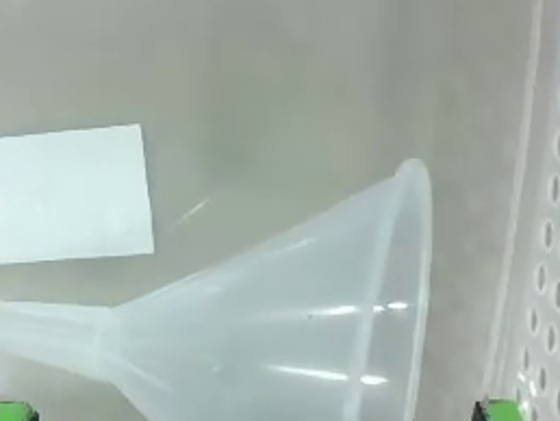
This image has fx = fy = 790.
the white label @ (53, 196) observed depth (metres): 0.207
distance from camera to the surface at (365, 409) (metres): 0.227
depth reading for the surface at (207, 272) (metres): 0.215
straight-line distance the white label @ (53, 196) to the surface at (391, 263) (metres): 0.095
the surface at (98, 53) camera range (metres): 0.198
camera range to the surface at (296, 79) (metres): 0.202
